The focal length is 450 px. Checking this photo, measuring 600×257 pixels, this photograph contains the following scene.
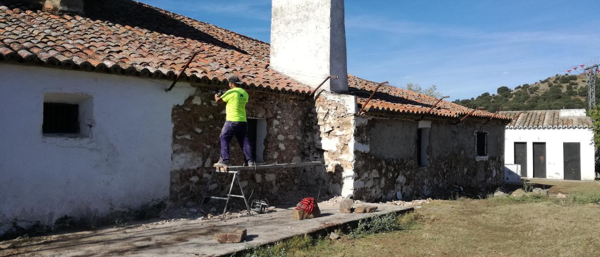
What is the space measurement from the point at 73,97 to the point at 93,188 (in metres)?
1.42

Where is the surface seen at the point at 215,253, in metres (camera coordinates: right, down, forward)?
(-0.96, 1.41, 5.11)

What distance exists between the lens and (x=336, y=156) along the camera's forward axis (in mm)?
9914

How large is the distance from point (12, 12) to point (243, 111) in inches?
190

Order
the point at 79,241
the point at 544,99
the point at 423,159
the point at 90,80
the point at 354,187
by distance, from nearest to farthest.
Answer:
the point at 79,241
the point at 90,80
the point at 354,187
the point at 423,159
the point at 544,99

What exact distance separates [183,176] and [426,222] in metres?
4.56

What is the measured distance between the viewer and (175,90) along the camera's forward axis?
777cm

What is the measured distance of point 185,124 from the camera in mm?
7902

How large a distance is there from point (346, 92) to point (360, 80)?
4.50 metres

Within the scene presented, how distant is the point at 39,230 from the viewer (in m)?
6.34

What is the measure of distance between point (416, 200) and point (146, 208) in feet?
23.1

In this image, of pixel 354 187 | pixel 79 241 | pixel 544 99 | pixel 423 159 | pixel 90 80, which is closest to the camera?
pixel 79 241

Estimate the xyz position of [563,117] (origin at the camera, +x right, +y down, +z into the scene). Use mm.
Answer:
(13787, -552, 23609)

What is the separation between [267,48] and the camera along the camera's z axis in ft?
46.2

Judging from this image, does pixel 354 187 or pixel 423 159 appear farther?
pixel 423 159

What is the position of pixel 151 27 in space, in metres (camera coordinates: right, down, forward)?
(-3.66, -2.48, 11.09)

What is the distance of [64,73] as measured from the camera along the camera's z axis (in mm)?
6625

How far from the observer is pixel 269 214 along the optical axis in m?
8.08

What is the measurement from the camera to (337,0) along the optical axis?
10.5 metres

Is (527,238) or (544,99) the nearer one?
(527,238)

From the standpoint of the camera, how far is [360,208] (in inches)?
323

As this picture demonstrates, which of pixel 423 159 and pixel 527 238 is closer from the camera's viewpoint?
pixel 527 238

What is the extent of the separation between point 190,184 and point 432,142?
24.7 feet
